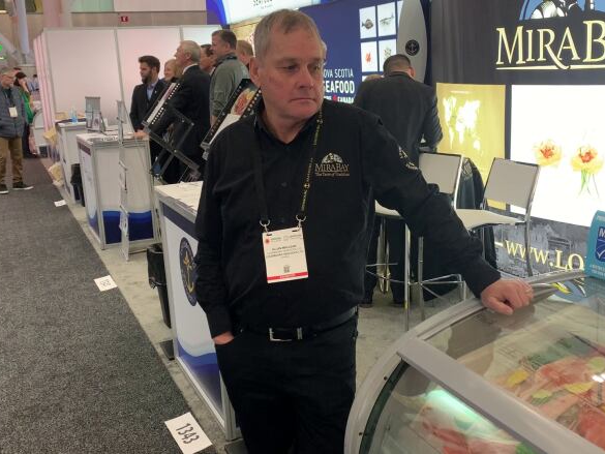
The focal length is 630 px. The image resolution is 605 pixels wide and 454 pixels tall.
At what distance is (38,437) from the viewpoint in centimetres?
279

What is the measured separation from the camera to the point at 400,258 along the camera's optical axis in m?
4.24

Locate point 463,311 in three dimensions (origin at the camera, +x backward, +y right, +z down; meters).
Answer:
(-1.35, 0.35, 0.18)

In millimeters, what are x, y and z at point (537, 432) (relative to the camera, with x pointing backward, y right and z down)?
(-911, 347, 305)

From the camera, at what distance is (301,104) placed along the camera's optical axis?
1.44m

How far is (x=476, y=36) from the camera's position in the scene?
4.33 m

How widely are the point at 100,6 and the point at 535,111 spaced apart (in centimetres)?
1718

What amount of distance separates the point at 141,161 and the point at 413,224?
4342 millimetres

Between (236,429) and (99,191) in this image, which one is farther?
(99,191)

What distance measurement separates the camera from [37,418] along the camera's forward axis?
295 cm

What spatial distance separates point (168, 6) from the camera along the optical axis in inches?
588

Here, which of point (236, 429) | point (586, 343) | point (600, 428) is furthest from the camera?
point (236, 429)

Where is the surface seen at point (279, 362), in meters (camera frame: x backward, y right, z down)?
(-1.55, -0.06, 0.33)

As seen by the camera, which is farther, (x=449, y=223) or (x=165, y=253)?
(x=165, y=253)

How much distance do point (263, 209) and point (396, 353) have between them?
1.52 ft

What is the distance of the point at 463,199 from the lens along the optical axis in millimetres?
4089

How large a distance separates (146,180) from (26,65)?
42.9 ft

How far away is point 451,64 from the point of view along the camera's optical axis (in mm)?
4630

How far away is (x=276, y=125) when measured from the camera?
4.96ft

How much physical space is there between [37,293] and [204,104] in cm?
196

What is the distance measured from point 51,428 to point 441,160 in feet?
8.21

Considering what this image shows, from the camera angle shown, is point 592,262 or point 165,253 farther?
point 165,253

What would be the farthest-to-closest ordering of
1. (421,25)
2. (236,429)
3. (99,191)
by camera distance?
(99,191) > (421,25) > (236,429)
